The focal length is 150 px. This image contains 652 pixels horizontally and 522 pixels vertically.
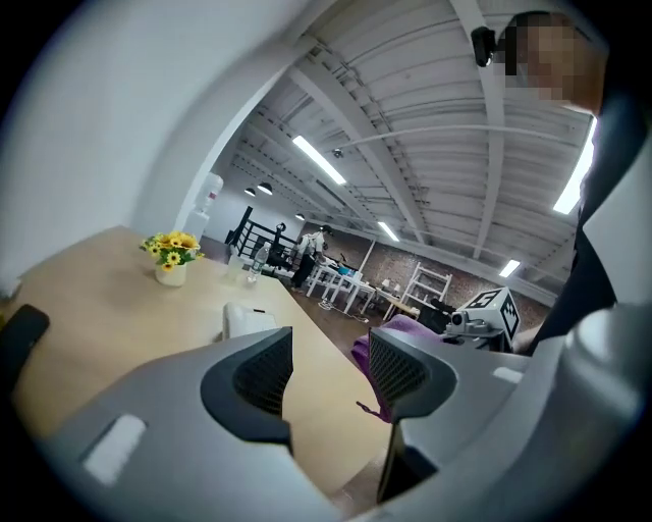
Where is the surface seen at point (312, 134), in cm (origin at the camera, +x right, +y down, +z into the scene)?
(-28.4, -238.6, 250.8)

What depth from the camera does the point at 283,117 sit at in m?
2.262

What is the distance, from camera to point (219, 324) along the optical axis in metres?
0.376

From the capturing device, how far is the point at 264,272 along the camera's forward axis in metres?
3.291

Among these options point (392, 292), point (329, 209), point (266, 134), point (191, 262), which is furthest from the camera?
point (329, 209)

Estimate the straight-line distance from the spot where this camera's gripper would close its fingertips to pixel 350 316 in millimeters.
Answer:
3708

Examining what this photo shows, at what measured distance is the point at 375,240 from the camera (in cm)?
551.6

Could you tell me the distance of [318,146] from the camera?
9.256 feet

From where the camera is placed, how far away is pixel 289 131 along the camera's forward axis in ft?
8.636

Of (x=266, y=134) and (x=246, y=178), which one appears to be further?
(x=246, y=178)

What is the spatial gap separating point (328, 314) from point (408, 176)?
10.218ft

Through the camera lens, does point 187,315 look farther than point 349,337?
No

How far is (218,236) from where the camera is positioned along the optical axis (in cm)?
497.3

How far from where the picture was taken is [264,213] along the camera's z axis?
535.6 centimetres

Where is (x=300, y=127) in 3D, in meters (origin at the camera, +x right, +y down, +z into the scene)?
(-0.521, -2.510, 2.447)

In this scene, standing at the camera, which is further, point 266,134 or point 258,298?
point 266,134

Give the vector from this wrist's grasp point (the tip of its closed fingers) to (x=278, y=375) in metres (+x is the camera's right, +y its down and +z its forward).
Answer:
(-0.035, 0.013, -0.038)

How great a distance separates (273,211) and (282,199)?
0.567 metres

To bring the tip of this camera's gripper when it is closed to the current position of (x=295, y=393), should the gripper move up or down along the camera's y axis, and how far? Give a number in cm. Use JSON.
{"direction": "down", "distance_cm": 26.8}

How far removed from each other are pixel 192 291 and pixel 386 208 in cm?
458.5

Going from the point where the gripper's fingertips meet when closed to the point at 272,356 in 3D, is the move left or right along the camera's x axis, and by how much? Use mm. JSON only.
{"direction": "left", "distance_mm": 36}

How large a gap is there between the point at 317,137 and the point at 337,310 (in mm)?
3773

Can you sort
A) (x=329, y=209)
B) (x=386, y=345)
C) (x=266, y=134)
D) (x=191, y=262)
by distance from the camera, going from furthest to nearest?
(x=329, y=209), (x=266, y=134), (x=191, y=262), (x=386, y=345)

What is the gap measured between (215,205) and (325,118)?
4.815m

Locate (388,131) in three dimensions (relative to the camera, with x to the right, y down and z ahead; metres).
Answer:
(0.856, -1.753, 1.697)

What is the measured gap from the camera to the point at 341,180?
2724 millimetres

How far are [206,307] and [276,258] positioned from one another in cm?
275.9
